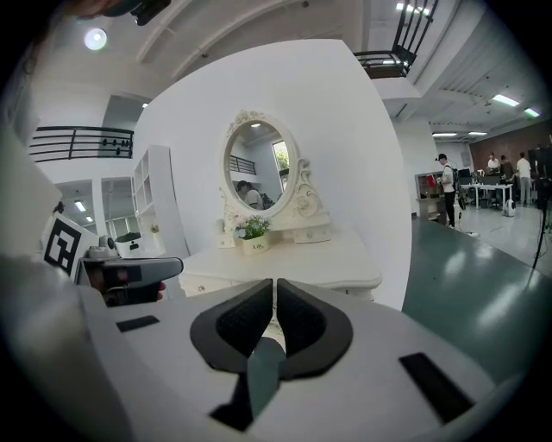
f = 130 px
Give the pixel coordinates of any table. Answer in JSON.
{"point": [318, 259]}

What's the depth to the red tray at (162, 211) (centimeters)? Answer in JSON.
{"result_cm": null}

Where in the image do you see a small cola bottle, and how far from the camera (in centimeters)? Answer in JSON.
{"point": null, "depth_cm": null}

